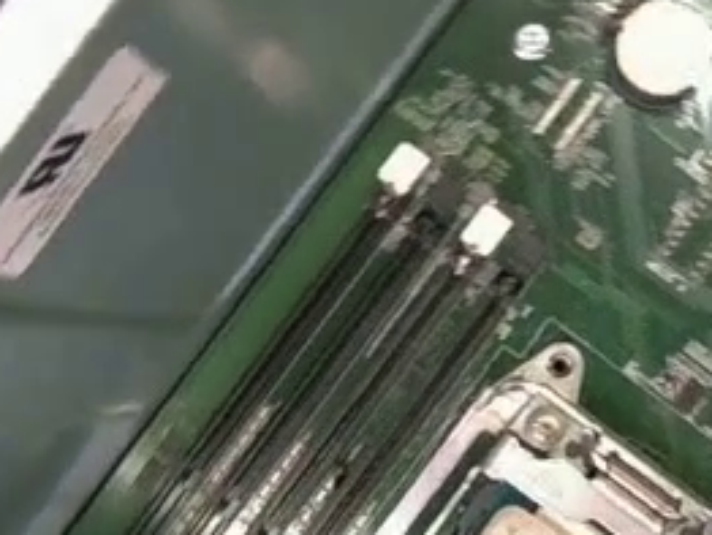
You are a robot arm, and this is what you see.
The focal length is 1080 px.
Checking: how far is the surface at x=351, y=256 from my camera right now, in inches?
9.0

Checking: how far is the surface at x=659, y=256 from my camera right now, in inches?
8.9

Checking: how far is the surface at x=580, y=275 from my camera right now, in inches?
8.9

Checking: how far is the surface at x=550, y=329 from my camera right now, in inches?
8.9

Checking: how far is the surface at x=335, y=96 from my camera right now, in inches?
8.1

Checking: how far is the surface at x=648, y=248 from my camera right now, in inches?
8.9

